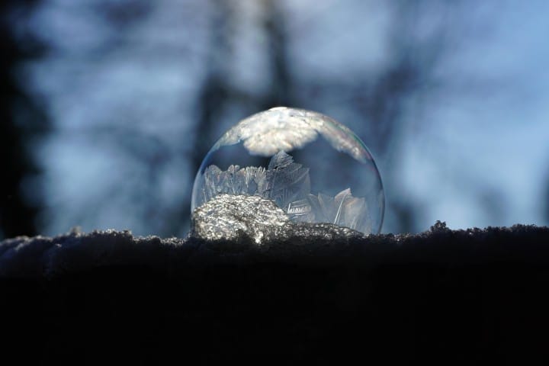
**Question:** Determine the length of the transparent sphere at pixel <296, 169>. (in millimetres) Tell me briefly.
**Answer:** Estimated 40 mm.

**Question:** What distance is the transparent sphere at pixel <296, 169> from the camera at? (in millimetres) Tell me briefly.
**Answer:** 184 mm.

